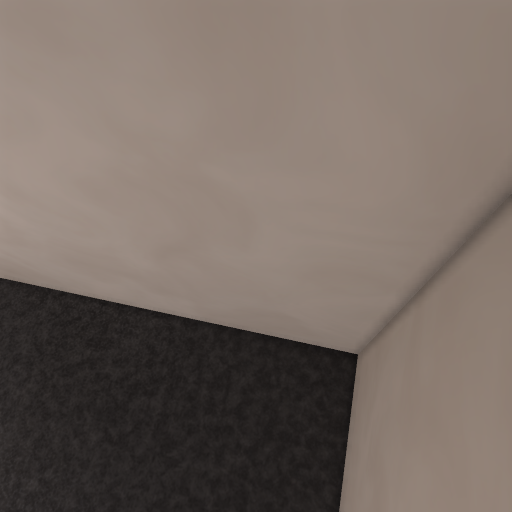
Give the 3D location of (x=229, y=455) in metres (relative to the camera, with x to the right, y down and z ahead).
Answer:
(-0.103, 0.779, 1.515)

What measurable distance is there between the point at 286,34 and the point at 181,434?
1.524 metres

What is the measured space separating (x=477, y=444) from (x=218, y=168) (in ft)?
1.828

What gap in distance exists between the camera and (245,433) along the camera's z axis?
5.066ft

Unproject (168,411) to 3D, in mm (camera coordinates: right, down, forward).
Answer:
(-360, 639, 1595)

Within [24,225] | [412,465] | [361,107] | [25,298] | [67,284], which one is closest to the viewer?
[361,107]

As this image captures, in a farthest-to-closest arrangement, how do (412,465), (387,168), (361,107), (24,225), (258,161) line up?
(24,225) > (412,465) > (258,161) > (387,168) > (361,107)

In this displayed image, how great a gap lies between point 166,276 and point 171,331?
54.3 cm

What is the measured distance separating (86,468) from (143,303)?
2.209ft

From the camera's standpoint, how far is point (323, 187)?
642mm

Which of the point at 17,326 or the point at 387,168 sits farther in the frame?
the point at 17,326

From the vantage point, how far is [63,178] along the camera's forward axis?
820 mm

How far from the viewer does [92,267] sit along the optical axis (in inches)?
54.10

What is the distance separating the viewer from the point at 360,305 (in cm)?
110.6

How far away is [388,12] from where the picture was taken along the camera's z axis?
14.53 inches

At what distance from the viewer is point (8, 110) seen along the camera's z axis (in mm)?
647

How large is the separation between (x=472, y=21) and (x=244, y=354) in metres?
1.485

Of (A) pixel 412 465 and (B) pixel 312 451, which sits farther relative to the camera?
(B) pixel 312 451

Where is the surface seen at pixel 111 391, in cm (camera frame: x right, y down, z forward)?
(-61.1, 57.3, 164.2)

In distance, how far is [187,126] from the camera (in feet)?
1.908

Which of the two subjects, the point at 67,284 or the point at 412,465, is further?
the point at 67,284

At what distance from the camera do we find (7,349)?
5.723 ft

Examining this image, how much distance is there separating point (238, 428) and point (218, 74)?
1.410m
